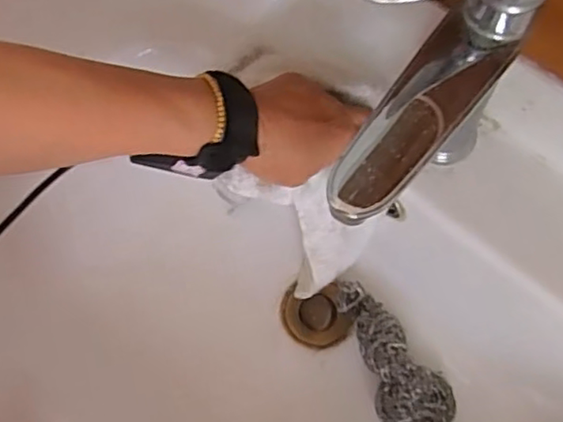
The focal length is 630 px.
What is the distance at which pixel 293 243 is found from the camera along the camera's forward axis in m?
0.597

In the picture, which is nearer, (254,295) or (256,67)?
(256,67)

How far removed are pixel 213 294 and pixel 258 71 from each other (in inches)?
8.18

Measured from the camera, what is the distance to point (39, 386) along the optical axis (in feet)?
1.426

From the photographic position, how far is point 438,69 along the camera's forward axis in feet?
1.297

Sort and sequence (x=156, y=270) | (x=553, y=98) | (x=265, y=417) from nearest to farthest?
(x=553, y=98), (x=265, y=417), (x=156, y=270)

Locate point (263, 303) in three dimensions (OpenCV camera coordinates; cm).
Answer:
(-1.7, 8.6, 58.2)

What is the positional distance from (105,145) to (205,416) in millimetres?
255

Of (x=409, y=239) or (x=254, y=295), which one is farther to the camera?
(x=254, y=295)

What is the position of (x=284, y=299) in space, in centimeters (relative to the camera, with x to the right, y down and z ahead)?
(0.2, 8.3, 58.5)

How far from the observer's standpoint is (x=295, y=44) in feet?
1.861

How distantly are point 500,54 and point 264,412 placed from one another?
33.0 centimetres

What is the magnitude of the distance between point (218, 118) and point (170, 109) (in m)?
0.034

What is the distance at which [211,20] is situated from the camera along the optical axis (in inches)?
21.99

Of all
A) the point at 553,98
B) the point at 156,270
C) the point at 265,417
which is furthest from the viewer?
the point at 156,270

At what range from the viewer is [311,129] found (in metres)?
0.424

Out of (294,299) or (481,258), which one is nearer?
(481,258)

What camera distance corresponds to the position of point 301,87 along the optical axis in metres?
0.448

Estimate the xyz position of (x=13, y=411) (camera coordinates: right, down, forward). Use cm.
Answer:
(-18.0, 13.5, 41.2)

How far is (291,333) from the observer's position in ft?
1.881

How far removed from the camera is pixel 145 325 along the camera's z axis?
1.772 ft

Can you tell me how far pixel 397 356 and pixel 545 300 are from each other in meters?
0.120

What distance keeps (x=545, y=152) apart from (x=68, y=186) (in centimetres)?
39.8
